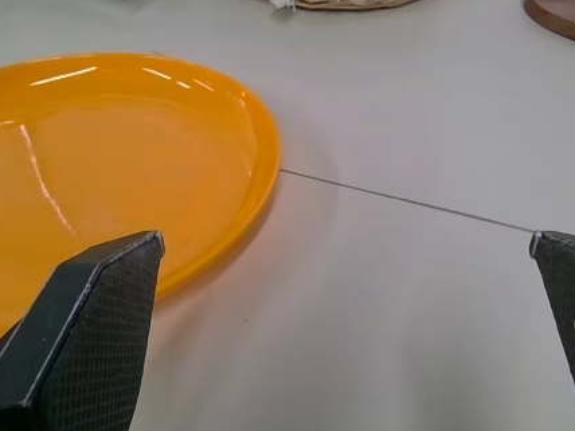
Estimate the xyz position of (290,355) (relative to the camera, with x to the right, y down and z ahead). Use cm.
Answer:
(0.1, 4.6, 17.5)

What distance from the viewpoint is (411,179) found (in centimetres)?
25.3

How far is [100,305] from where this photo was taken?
0.07 metres

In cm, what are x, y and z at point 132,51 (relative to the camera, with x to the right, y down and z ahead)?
(-10.9, -11.5, 36.7)

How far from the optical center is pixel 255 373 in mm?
169

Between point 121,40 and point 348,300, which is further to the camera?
point 121,40

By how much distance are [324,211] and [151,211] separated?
0.248 feet

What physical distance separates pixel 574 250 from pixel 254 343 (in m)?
0.11

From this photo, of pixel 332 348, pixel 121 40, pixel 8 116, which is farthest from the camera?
pixel 121 40

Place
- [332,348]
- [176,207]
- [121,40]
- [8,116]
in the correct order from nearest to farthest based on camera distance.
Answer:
[332,348] → [176,207] → [8,116] → [121,40]

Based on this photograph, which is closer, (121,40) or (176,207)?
(176,207)

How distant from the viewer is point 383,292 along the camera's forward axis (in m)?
0.20

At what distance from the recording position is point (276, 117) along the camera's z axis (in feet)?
0.99

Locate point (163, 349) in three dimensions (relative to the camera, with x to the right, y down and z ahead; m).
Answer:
(-0.042, 0.045, 0.175)

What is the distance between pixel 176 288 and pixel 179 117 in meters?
0.13

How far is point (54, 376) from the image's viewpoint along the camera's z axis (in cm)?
6.0

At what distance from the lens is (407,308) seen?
0.19 m

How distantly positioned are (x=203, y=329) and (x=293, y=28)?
11.02 inches

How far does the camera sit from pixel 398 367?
0.17 metres

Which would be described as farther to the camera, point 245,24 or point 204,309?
point 245,24

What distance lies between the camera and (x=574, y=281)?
9.0 cm

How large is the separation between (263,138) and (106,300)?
18.1cm

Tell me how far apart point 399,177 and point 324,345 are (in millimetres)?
106
